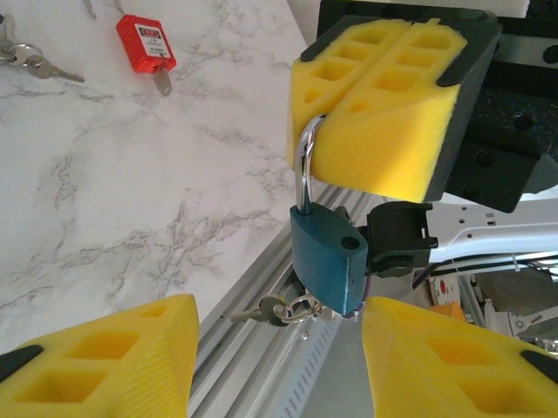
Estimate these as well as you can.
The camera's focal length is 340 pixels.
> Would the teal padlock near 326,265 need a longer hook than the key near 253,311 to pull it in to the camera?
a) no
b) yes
a
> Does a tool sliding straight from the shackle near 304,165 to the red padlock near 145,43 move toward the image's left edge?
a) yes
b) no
a
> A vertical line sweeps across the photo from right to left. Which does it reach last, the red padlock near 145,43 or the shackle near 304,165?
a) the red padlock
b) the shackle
a
